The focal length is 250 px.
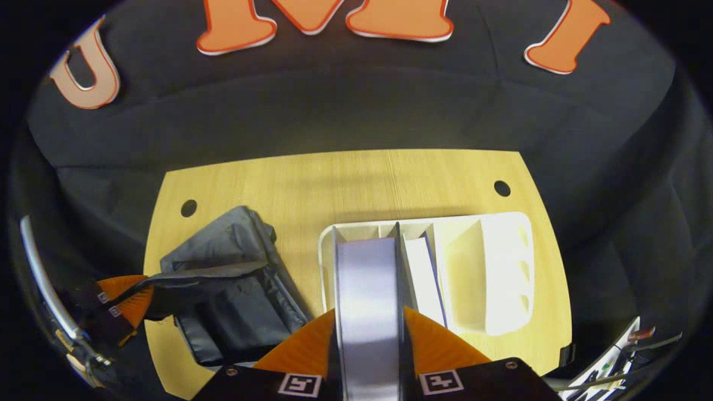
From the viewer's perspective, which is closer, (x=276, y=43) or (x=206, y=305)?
(x=276, y=43)

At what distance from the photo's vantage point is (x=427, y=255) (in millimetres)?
270

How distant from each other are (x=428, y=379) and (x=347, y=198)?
537 mm

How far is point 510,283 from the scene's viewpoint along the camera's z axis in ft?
1.056

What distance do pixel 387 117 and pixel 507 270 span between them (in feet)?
1.385

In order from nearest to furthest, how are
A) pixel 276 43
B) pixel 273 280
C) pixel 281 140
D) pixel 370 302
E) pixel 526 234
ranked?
pixel 370 302
pixel 276 43
pixel 526 234
pixel 273 280
pixel 281 140

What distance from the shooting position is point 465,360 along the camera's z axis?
70 mm

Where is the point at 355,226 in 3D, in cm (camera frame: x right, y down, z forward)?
(-0.1, 4.1, 33.9)

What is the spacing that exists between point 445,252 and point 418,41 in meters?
0.466

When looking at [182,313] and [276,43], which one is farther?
[182,313]

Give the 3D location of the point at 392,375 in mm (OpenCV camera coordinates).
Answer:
(17, 97, 88)

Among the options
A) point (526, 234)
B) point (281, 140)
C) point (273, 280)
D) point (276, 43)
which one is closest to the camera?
point (276, 43)

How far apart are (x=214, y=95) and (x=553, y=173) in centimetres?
107.6

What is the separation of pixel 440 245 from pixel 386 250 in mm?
397

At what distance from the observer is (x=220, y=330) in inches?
14.90

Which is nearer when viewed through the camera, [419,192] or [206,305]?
[206,305]

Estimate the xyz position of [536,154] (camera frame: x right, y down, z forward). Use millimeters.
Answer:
(638, -197, 674)

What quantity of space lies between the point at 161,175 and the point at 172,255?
300mm

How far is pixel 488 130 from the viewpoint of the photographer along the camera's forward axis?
55.3cm

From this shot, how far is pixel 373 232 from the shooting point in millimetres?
354

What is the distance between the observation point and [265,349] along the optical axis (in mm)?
365

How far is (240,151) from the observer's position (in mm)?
575

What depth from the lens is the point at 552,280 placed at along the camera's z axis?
0.453m
